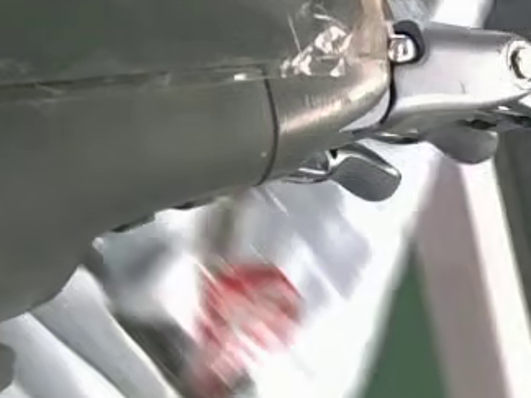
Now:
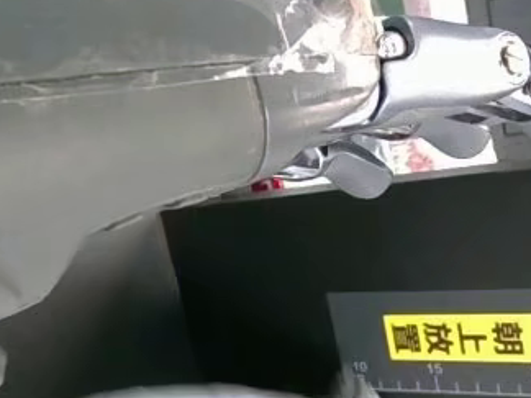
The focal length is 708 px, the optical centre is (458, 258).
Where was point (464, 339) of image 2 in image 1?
out of view
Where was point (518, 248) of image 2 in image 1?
out of view
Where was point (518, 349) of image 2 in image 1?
out of view
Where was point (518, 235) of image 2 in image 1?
out of view
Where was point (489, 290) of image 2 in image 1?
out of view
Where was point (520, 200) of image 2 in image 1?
out of view
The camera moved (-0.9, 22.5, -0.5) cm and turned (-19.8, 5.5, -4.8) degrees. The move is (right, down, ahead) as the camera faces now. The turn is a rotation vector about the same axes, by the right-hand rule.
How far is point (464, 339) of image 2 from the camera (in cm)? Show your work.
Match in image 1: out of view, so can't triangulate
Estimated depth: about 30.4 cm
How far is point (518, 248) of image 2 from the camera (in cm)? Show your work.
Match in image 1: out of view, so can't triangulate
Estimated depth: about 28.3 cm
